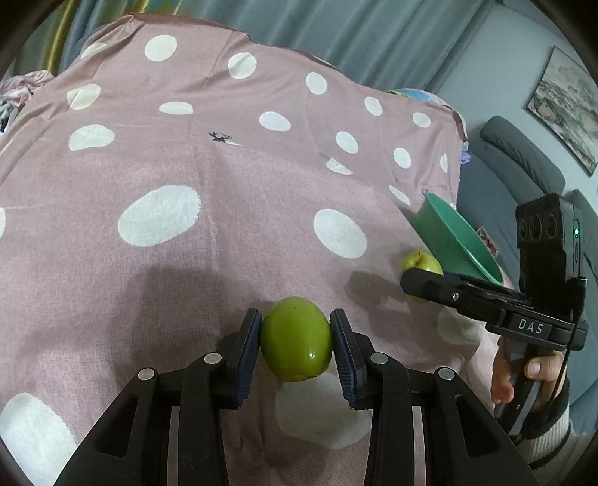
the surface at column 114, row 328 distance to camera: 0.08 m.
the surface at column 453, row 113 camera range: 0.58 m.
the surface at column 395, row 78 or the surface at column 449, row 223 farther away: The surface at column 395, row 78.
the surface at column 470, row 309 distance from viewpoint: 0.11 m.
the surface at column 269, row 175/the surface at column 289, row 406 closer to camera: The surface at column 289, row 406.
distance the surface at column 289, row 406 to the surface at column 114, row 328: 0.10 m.
